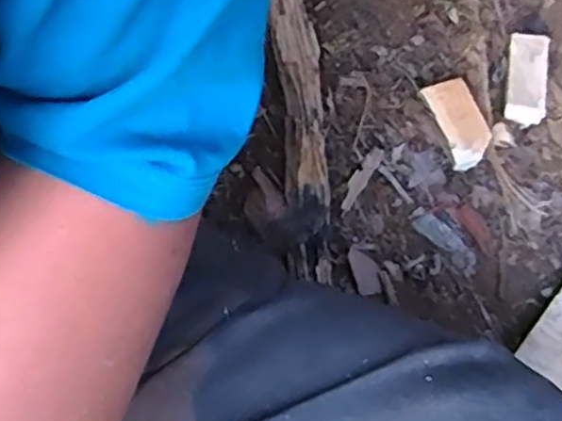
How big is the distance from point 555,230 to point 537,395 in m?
0.366

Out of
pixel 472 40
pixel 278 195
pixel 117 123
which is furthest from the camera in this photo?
pixel 472 40

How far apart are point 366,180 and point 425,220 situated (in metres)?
0.080

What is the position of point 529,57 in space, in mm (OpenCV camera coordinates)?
(258, -159, 751)

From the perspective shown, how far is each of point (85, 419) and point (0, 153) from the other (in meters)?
0.099

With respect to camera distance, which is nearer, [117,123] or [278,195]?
[117,123]

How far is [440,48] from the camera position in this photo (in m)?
0.755

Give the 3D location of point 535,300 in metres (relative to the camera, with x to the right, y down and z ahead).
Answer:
(0.240, 0.085, 0.690)

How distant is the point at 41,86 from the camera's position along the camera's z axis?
0.232 metres

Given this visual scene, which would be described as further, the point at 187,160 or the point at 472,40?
the point at 472,40

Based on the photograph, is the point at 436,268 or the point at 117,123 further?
the point at 436,268

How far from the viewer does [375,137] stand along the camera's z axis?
2.254ft

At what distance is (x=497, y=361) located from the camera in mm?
408

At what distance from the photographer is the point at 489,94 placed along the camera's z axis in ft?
2.522

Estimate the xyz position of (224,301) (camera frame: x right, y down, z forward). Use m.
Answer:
(-0.030, 0.049, 0.386)

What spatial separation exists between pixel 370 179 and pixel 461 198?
0.327ft

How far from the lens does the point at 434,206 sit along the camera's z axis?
701 mm

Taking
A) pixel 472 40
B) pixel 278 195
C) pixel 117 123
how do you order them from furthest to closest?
pixel 472 40 > pixel 278 195 > pixel 117 123

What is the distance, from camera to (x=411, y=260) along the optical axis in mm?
679

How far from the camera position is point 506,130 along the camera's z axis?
0.756m

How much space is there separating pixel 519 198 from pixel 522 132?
79 millimetres

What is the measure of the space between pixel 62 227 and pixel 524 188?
1.942ft

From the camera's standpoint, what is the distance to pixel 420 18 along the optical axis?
29.72 inches
